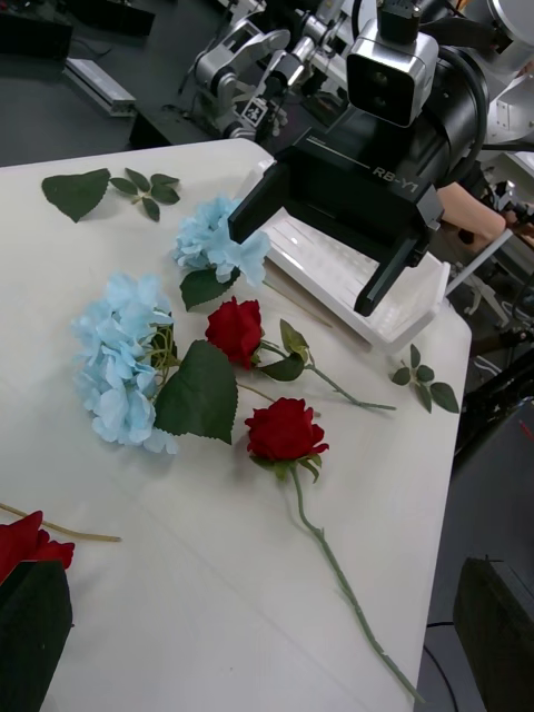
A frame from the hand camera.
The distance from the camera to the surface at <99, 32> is 305.7 cm.
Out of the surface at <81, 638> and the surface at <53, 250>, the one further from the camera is the surface at <53, 250>.
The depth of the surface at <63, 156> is 199.9 cm.
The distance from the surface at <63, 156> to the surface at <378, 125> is 213.1 cm.
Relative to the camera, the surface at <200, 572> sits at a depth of 36.5 cm.
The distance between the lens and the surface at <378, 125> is 28.5 cm.
